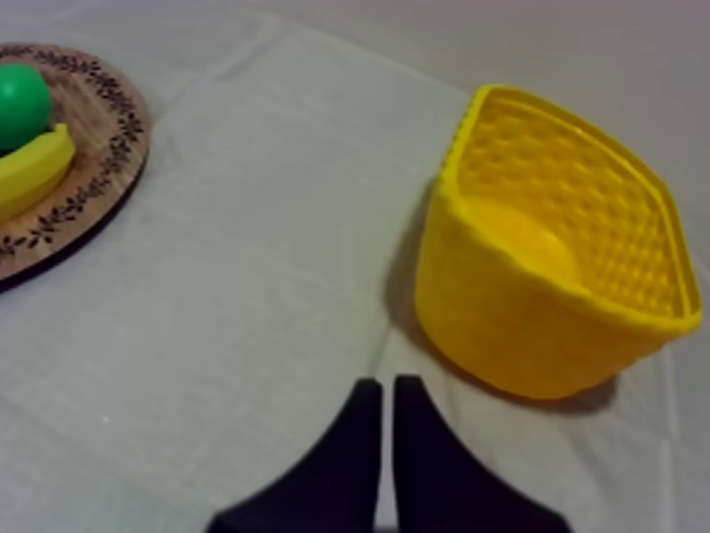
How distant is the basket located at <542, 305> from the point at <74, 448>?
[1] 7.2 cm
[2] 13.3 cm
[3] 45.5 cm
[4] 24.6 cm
4

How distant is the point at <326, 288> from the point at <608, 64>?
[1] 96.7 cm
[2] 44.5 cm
2

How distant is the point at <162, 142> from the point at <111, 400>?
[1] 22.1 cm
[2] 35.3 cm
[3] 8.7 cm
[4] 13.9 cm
1

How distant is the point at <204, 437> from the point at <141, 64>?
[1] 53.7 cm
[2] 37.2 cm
2

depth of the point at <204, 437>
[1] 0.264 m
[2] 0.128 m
1

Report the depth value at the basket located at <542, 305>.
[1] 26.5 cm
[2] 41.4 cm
1

